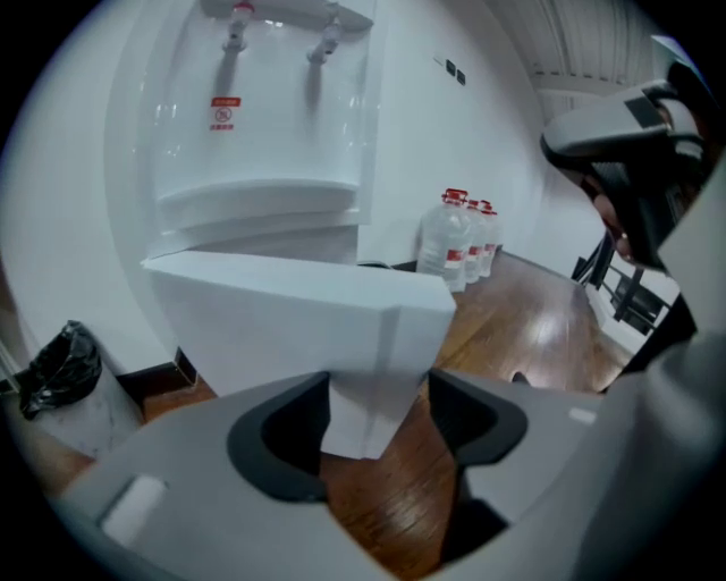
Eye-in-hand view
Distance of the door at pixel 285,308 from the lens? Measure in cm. Its depth is about 8.8 cm.
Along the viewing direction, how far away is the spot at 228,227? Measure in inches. I'd say 5.5 in.
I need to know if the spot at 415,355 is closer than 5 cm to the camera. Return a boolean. false
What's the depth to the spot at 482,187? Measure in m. 1.084 m or so.
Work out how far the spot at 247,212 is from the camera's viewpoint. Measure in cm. It's about 14.2 cm away.
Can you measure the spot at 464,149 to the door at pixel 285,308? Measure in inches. I get 52.4 in.
